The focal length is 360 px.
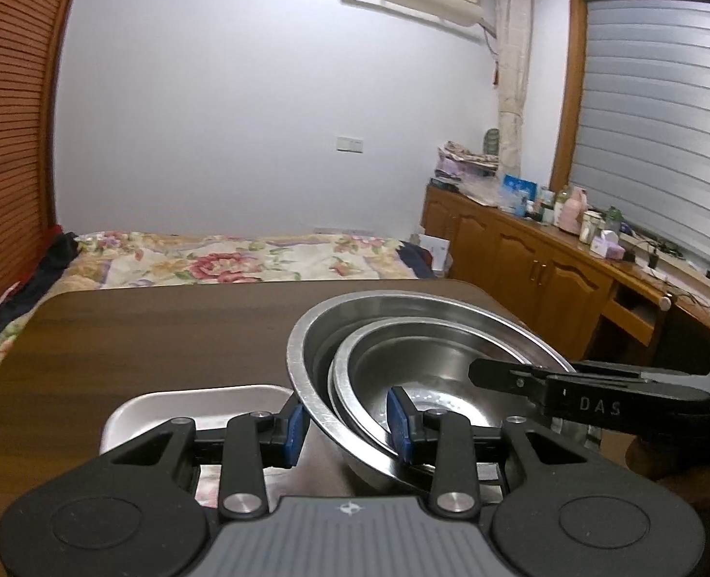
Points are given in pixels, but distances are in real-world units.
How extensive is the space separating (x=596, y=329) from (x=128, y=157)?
8.454 ft

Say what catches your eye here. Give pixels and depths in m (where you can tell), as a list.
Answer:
- cluttered wooden cabinet [533, 254]: 1.547 m
- floral quilt [232, 259]: 1.294 m
- dark wooden table [154, 336]: 0.349 m
- small bowl [426, 380]: 0.219 m
- rectangular steel tray [154, 409]: 0.224 m
- large bowl [310, 360]

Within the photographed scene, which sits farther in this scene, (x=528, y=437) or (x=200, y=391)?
(x=200, y=391)

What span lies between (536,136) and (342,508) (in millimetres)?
2418

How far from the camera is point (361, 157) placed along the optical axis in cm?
224.9

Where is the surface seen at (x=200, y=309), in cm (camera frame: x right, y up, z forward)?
(-19.0, -2.4, 41.5)

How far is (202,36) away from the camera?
161.0 cm

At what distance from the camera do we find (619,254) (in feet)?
4.163

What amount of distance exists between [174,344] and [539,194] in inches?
83.53

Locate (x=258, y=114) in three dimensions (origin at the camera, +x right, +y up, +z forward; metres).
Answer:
(-0.571, 1.055, 1.939)

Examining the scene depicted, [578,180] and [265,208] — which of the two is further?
[265,208]

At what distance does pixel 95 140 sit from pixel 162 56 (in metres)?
0.641

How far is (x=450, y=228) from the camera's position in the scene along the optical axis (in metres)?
2.215

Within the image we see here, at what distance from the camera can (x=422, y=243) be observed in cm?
235.5

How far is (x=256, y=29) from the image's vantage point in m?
1.695

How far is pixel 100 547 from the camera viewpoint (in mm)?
36

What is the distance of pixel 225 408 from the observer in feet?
0.810

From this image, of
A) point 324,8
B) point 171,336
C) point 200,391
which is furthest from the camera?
point 324,8
